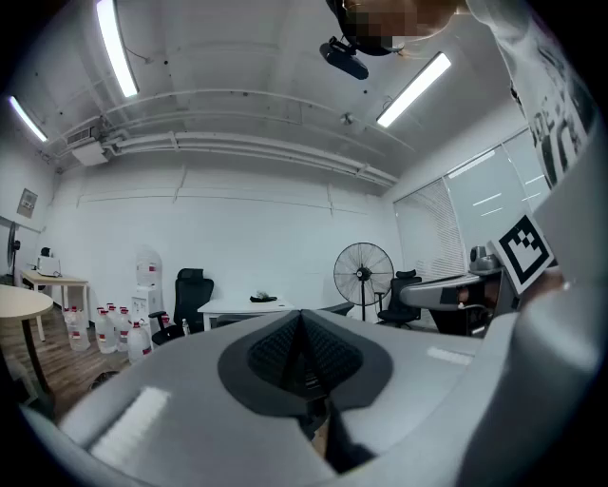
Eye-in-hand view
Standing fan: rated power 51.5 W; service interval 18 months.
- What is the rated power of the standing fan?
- 51.5 W
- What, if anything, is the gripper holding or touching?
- The gripper does not appear to be holding anything.
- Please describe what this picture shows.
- A fisheye view from a gripper shows a white-walled office with tables, black chairs, a standing fan, large water bottles on the floor and part of a person at the upper right.
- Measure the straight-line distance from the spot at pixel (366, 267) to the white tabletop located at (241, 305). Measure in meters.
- It's about 1.49 m.
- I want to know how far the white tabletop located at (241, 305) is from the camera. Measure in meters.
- It's 1.31 m away.
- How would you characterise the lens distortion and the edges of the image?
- Strong fisheye distortion with dark corners.
